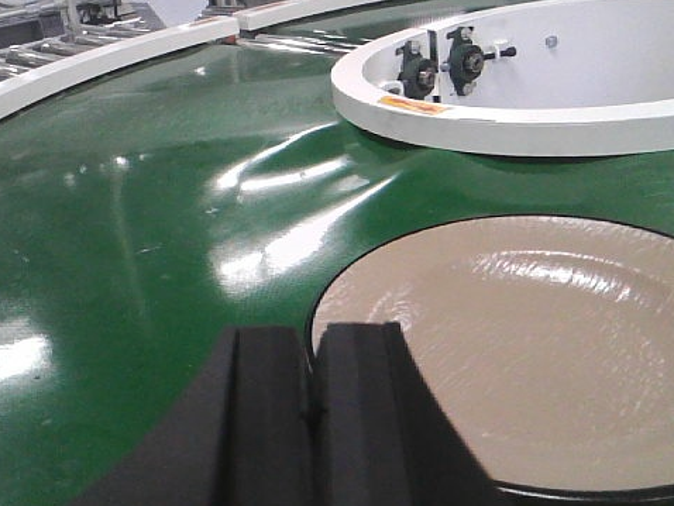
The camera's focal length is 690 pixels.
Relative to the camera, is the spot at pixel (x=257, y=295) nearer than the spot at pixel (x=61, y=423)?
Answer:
No.
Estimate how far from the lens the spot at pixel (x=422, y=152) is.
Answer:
682 mm.
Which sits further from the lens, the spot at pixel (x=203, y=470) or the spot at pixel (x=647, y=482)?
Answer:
The spot at pixel (x=647, y=482).
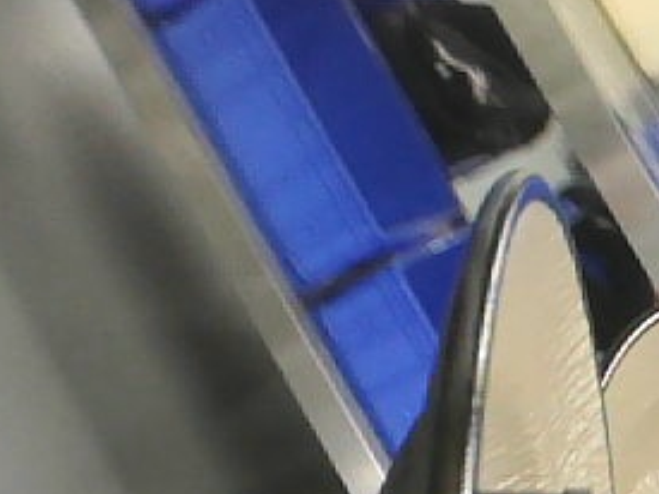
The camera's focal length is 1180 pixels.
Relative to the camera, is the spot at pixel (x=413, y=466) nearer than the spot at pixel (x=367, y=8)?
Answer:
Yes.
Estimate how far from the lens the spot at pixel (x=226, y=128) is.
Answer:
1536 mm.
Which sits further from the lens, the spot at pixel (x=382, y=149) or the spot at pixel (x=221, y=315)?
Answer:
The spot at pixel (x=221, y=315).
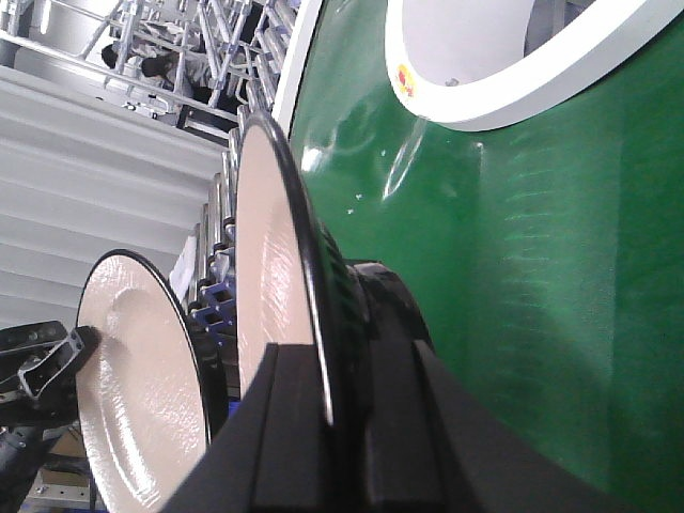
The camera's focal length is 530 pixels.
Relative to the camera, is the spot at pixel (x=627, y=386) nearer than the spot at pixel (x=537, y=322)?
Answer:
Yes.
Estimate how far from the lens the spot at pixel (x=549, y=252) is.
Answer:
433 mm.
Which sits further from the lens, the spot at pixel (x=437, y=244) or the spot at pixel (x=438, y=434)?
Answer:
The spot at pixel (x=437, y=244).
